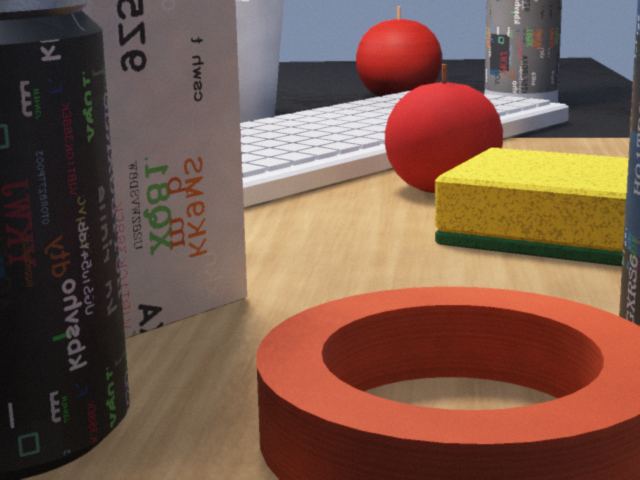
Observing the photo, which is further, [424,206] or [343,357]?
[424,206]

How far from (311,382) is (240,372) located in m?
0.073

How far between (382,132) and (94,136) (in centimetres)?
40.4

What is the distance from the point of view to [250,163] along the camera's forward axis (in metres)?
0.578

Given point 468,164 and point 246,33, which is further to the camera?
point 246,33

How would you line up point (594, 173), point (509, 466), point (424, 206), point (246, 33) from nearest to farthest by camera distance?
1. point (509, 466)
2. point (594, 173)
3. point (424, 206)
4. point (246, 33)

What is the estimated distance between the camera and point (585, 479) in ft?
0.815

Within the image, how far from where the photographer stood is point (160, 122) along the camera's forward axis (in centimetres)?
36.9

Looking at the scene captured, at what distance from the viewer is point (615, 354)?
0.950 feet

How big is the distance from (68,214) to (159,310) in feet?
0.397

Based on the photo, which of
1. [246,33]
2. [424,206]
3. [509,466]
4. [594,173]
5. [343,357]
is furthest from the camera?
[246,33]

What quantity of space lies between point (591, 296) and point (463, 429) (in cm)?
17.7

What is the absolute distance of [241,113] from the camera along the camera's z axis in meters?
0.776

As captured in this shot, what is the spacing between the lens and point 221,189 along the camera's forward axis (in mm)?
394

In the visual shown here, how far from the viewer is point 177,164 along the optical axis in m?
0.377

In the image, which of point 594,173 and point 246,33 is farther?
point 246,33

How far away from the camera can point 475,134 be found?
54.3 cm

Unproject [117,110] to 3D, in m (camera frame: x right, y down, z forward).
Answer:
(-0.067, -0.043, 0.355)

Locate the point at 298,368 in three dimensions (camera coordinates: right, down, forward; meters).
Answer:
(-0.006, 0.034, 0.285)

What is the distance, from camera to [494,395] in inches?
12.74

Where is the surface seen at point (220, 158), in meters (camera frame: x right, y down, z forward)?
(-0.036, -0.030, 0.391)

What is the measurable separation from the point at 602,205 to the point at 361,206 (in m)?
0.145

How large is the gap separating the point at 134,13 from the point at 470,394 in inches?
6.42
